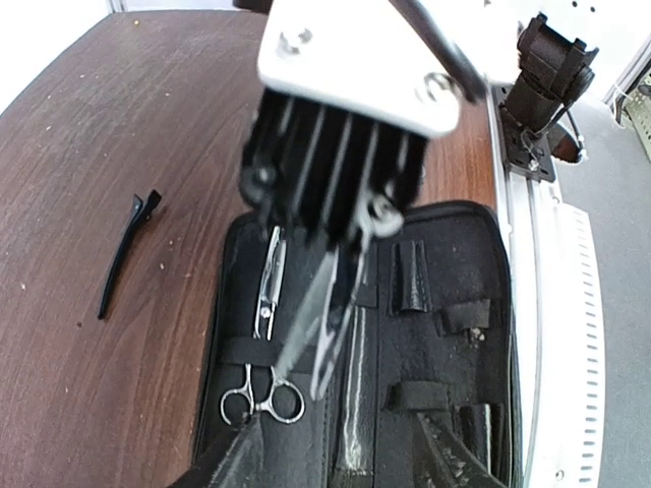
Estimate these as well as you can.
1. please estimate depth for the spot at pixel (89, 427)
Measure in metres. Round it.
0.19 meters
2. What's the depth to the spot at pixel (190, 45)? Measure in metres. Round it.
0.40 meters
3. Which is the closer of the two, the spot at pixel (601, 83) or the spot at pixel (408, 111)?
the spot at pixel (408, 111)
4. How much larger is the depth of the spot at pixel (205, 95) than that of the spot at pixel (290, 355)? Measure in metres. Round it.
0.13 meters
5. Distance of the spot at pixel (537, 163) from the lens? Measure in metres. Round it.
0.33 meters
